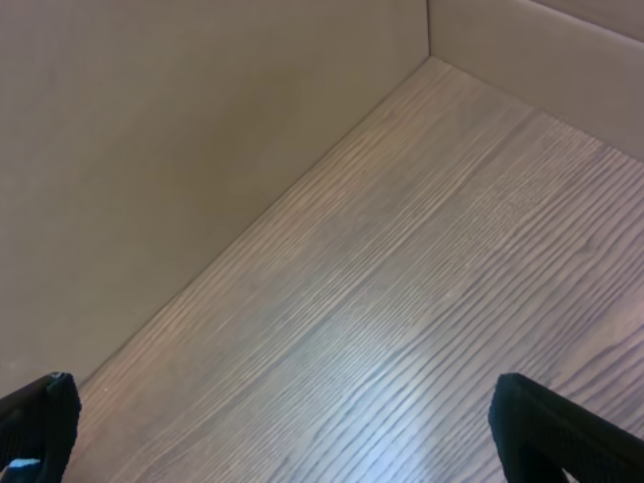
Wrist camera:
Guess how far the surface at (x=285, y=175) is from the lens.
(1) 0.34 meters
(2) 0.58 meters
(3) 0.20 meters
Answer:
2
Which is at less depth: the surface at (x=258, y=274) or the surface at (x=59, y=141)?
(1) the surface at (x=59, y=141)
(2) the surface at (x=258, y=274)
Answer:
1
Find the real distance, not the image one, between the surface at (x=432, y=392) and the surface at (x=568, y=274).
(1) 1.15 meters
(2) 0.63 meters
(3) 0.19 meters
(4) 0.34 meters
Answer:
3
Depth order question: does the surface at (x=568, y=274) come after the surface at (x=181, y=344) going away from the camera?
(1) No
(2) Yes
Answer:
1
the depth at the surface at (x=102, y=286)?
(1) 0.48 meters
(2) 0.90 meters
Answer:
1
